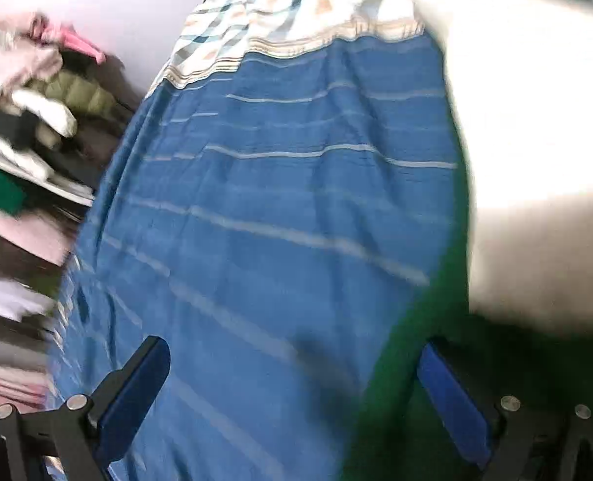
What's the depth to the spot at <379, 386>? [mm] 111
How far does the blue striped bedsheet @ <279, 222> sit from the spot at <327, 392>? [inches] 4.0
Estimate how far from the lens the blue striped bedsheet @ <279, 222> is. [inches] 7.2
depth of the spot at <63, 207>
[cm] 101.9
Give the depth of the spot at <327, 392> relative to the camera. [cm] 12.4
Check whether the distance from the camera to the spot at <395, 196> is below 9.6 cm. no
